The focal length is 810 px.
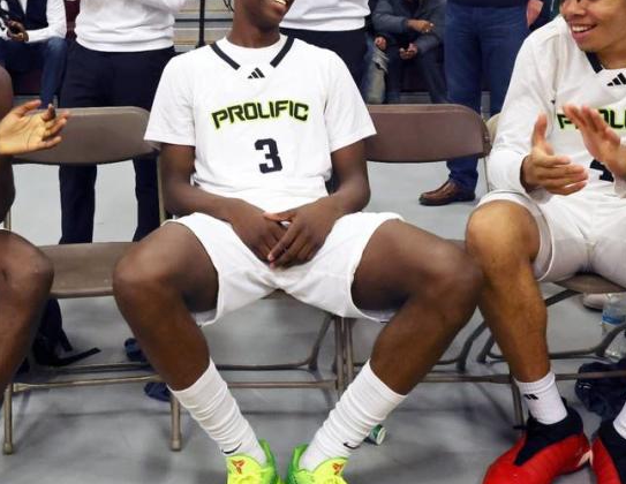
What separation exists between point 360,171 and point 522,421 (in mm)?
929

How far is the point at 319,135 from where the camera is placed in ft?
7.81

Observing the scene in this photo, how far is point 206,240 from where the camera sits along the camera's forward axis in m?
2.12

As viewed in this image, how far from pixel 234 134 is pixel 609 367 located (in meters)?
1.49

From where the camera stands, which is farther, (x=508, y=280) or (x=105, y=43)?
(x=105, y=43)

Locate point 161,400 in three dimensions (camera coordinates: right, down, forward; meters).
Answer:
(-0.50, 0.53, 2.70)

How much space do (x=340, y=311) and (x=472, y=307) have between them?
1.10ft

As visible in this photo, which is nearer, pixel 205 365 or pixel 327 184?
pixel 205 365

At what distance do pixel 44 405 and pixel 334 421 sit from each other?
3.51ft

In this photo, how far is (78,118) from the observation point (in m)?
2.66

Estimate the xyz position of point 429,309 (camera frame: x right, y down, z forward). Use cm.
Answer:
(29, 17, 204)

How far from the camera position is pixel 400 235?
6.94ft

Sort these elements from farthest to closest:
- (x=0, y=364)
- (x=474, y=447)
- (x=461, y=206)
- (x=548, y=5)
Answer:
(x=548, y=5) > (x=461, y=206) > (x=474, y=447) > (x=0, y=364)

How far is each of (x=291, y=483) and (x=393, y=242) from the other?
695mm

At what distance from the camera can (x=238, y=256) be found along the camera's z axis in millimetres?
2128

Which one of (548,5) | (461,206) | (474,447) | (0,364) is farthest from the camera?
(548,5)

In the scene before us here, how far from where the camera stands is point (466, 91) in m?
4.25

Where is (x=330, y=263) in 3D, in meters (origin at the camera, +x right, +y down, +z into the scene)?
(0.04, 0.06, 2.14)

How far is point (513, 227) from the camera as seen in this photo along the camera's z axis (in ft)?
7.32

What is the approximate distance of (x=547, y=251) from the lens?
230cm

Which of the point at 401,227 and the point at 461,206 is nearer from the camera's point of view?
the point at 401,227

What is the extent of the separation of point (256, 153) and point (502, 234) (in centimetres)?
72

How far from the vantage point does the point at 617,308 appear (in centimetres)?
326
